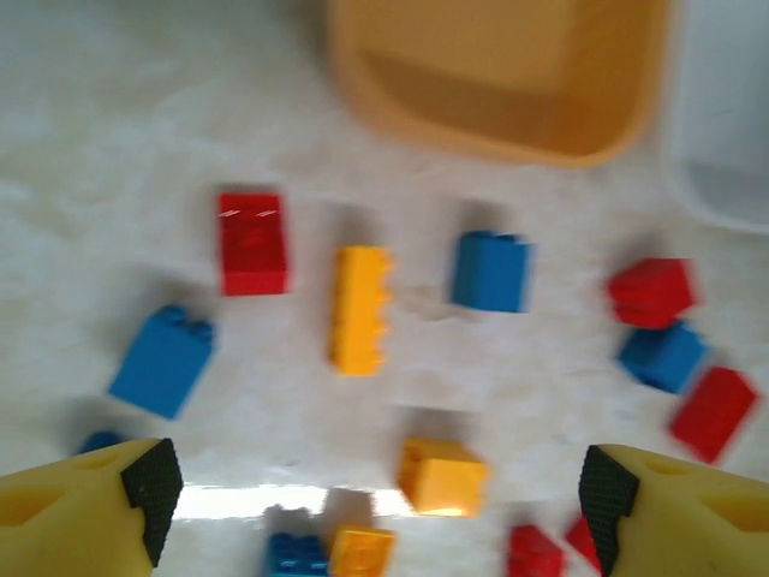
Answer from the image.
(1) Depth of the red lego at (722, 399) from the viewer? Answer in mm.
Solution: 326 mm
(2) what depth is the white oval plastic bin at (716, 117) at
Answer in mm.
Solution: 326 mm
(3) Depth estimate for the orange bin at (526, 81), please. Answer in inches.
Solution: 10.9 in
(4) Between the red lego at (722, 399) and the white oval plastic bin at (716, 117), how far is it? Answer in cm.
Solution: 19.7 cm
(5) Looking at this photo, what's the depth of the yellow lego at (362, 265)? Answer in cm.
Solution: 22.9 cm
